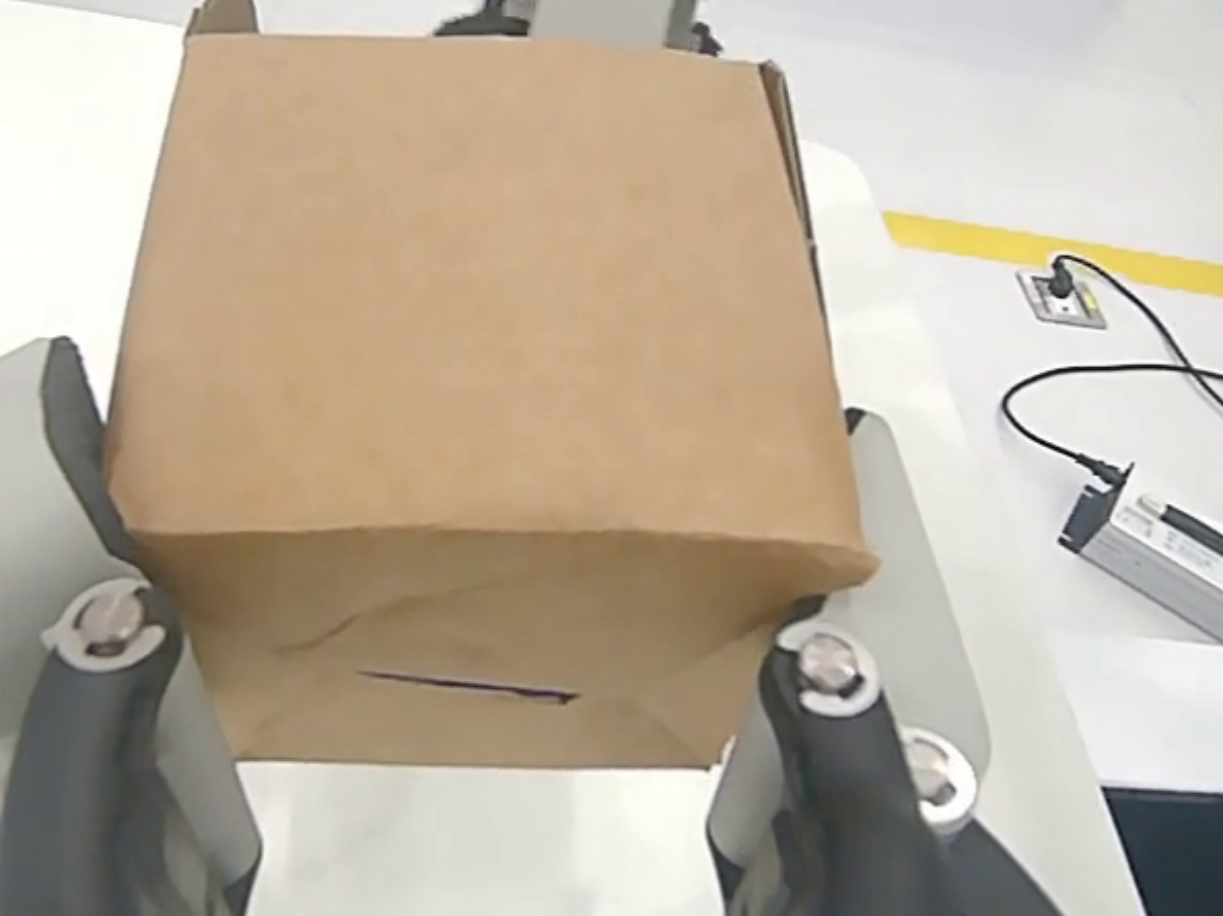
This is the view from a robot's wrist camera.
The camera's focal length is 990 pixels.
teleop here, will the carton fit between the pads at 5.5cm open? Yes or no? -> no
